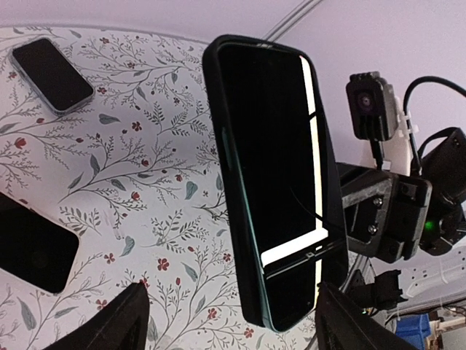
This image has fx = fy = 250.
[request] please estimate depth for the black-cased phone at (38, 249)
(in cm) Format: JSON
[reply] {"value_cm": 18.9}
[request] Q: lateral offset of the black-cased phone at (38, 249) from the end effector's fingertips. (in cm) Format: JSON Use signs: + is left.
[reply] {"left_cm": 19.3}
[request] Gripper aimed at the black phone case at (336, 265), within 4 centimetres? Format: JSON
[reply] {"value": false}
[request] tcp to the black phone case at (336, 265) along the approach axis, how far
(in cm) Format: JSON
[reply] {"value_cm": 3.5}
